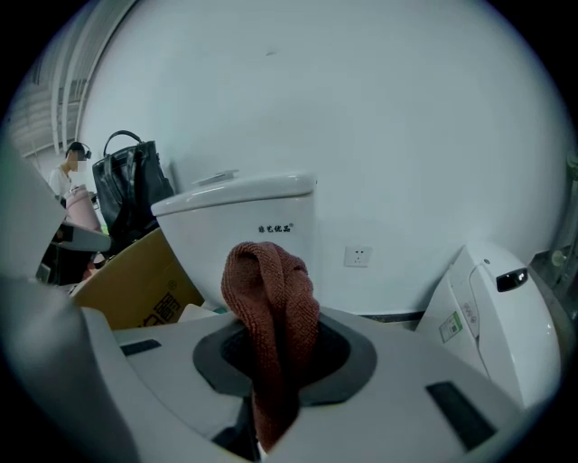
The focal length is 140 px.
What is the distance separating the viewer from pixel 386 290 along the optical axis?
17.85 inches

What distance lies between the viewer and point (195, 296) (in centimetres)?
45.4

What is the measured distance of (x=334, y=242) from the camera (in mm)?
408

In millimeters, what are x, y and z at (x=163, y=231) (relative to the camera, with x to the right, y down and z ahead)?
(-300, -6, 258)

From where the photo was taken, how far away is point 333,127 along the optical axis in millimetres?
262

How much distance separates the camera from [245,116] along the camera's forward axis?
11.26 inches

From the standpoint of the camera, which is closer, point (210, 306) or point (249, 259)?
point (249, 259)

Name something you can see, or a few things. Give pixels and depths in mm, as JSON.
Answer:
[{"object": "reddish-brown cloth", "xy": [270, 284], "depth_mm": 78}, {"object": "wall socket", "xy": [358, 257], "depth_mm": 412}]

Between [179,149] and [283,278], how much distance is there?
589 millimetres

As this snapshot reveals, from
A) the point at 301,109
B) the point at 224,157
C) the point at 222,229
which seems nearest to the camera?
the point at 222,229

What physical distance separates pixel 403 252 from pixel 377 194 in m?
0.222

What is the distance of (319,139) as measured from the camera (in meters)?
0.283

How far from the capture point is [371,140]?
0.253m

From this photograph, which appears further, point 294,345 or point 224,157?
point 224,157

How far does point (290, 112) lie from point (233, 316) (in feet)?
1.292

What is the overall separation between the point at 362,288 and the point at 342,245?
0.221 m

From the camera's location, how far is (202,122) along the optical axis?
310 mm

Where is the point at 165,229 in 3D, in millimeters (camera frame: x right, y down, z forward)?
(-280, -10, 249)
